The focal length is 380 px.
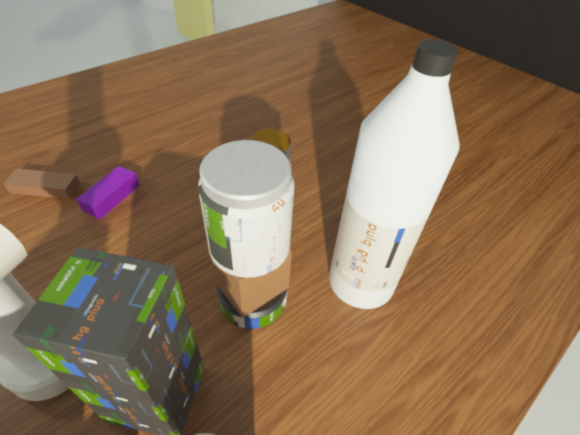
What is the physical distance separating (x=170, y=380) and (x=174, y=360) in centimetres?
1.7

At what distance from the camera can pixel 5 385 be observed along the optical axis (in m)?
0.372

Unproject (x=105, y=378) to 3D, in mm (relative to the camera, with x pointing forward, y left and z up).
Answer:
(269, 130, -113)

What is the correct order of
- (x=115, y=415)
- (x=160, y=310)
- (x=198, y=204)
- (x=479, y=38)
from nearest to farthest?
(x=160, y=310) < (x=115, y=415) < (x=198, y=204) < (x=479, y=38)

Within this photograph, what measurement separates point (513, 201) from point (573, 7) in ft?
1.764

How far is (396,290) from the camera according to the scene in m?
0.505

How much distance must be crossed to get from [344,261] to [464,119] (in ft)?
1.744

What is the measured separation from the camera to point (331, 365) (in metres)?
0.433

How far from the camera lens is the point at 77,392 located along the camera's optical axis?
315 millimetres

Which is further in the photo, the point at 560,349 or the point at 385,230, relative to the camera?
the point at 560,349

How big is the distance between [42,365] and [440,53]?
0.457m

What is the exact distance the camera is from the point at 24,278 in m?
0.491

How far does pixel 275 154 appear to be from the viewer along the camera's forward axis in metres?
0.336

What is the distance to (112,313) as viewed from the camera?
0.826 ft

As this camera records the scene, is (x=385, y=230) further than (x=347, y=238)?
No

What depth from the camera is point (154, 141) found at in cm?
69.8

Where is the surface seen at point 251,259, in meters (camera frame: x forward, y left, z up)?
(0.351, 0.035, -0.038)

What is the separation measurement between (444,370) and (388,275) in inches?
4.98

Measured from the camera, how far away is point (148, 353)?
0.864ft

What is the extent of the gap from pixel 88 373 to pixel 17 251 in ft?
0.374

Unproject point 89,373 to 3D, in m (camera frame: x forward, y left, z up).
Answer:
(0.269, 0.141, -0.110)

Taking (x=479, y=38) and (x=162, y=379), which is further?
(x=479, y=38)

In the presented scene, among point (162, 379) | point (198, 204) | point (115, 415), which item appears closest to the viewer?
point (162, 379)
